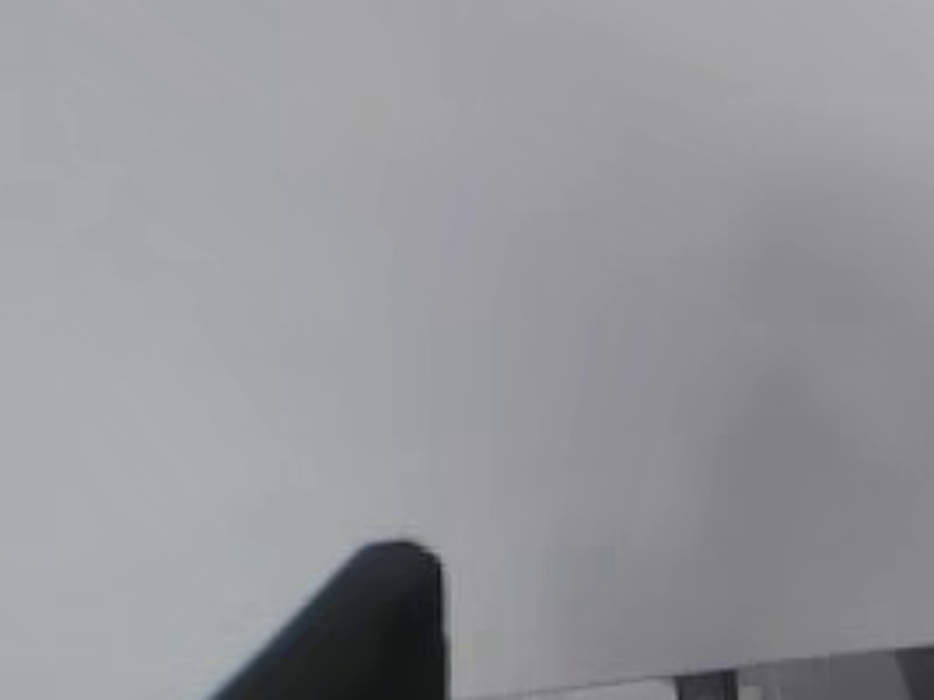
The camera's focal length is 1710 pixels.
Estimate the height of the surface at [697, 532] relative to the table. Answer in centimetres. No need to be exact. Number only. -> 0
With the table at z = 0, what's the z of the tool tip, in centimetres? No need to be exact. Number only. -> 18
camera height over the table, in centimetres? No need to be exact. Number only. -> 29
